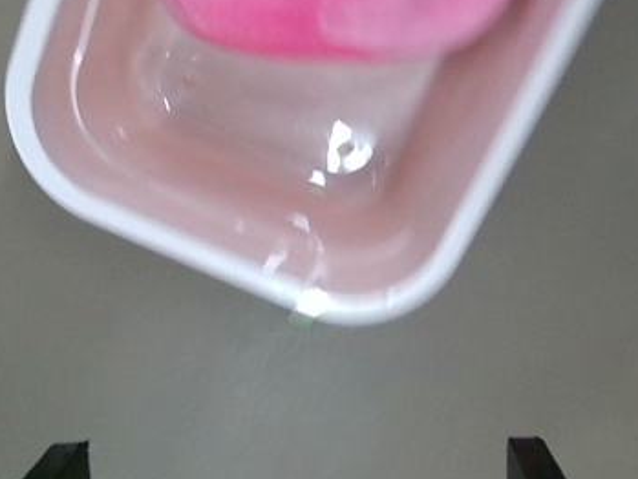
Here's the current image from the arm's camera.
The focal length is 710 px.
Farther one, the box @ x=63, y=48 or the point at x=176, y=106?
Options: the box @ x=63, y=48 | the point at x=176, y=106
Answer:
the point at x=176, y=106
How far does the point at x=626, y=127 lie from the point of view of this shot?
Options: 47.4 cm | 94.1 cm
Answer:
47.4 cm
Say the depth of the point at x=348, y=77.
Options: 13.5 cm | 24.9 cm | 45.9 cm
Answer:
45.9 cm
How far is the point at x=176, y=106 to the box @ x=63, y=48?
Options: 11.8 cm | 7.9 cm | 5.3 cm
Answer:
11.8 cm
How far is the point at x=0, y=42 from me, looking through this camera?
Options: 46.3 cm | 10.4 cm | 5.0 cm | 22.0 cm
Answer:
46.3 cm
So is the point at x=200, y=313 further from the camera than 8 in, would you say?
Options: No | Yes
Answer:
Yes
